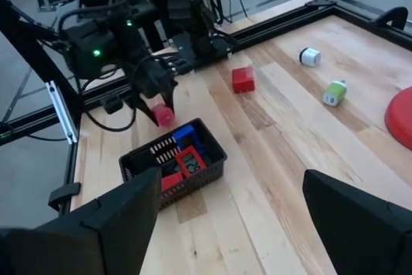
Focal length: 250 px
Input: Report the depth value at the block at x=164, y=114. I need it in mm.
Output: ~510 millimeters.
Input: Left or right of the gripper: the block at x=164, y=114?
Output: Left.
